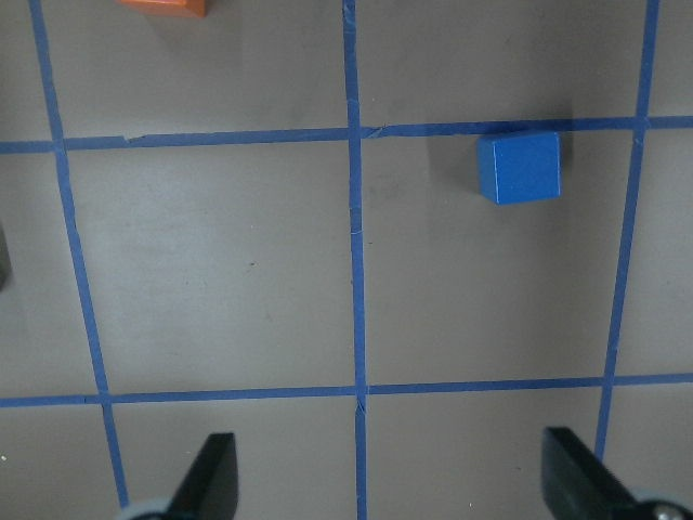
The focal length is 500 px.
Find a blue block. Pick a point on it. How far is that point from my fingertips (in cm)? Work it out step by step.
Where the fingertips would meet: at (386, 445), depth ~ 16.0 cm
Blue block: at (518, 163), depth ~ 37.4 cm
Forward = object depth - fingertip depth = 37.4 - 16.0 = 21.4 cm
Right of the fingertips ~ 11.3 cm
Down from the fingertips ~ -13.0 cm
Total distance = sqrt(forward**2 + right**2 + down**2) = sqrt(21.4**2 + 11.3**2 + (-13.0)**2) = 27.5 cm
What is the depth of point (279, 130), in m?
0.415
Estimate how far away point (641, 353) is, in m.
0.473
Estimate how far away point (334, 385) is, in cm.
48.0
